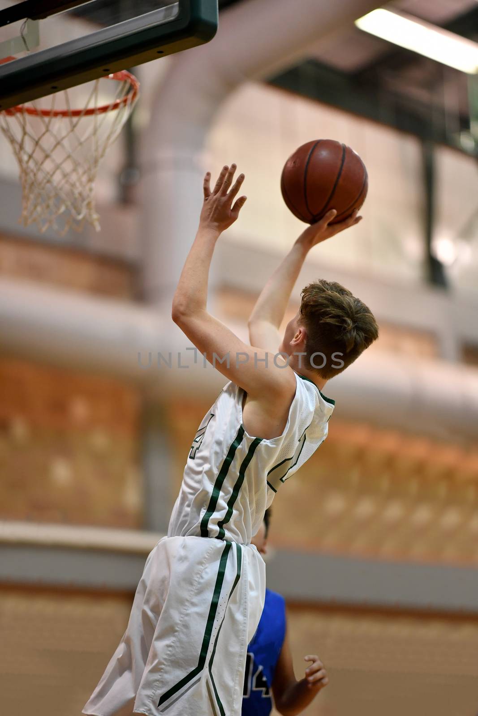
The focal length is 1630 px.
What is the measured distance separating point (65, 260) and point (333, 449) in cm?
374

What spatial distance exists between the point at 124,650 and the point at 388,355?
34.2 ft

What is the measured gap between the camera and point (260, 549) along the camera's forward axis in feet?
21.2

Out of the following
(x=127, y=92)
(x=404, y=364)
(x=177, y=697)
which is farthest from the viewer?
(x=404, y=364)

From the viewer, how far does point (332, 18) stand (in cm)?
1039

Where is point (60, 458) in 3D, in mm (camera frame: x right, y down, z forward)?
(-1424, 801, 13000)

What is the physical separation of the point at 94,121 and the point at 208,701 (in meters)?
4.71

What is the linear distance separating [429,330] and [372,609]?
13.0ft

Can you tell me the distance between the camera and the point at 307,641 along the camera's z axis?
13984 millimetres

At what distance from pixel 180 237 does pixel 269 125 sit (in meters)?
4.26

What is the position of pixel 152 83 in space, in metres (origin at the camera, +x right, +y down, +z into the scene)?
(-0.79, -2.53, 15.02)

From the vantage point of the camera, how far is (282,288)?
5.99m

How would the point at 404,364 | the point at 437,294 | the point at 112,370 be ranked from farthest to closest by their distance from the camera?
1. the point at 437,294
2. the point at 404,364
3. the point at 112,370

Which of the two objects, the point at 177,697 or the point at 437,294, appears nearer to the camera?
the point at 177,697

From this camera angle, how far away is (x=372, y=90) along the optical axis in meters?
18.7

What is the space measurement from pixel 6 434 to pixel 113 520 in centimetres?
124

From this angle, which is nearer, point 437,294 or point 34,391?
point 34,391

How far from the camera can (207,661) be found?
15.0ft

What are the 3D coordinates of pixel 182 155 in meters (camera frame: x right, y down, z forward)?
(-0.46, -1.64, 13.25)

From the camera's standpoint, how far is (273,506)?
48.6ft

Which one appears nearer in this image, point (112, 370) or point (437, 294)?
point (112, 370)

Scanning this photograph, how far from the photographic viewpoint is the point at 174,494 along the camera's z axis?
13.7 metres

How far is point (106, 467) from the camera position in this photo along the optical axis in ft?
44.0
